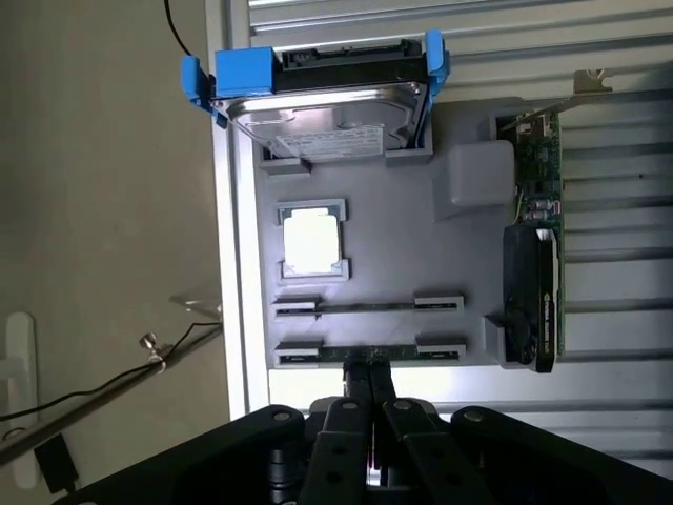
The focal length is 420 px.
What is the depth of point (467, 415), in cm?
10.5
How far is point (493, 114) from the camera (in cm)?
28.3
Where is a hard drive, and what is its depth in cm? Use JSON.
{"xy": [326, 115], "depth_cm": 20.4}
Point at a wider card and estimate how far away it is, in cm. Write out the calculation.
Pixel: (536, 283)
Opposite edges: (528, 115), (537, 370)
Span in pixels = sqrt((537 - 528)^2 + (370 - 115)^2) = 255 px
Real span: about 15.6 cm
Depth = focal length * real span / span in pixels = 420 * 15.6 / 255 = 25.7 cm
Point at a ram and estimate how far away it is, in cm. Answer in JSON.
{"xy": [405, 350], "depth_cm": 32.1}
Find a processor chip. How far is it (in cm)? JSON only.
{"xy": [310, 241], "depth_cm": 32.0}
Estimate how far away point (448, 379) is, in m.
0.330
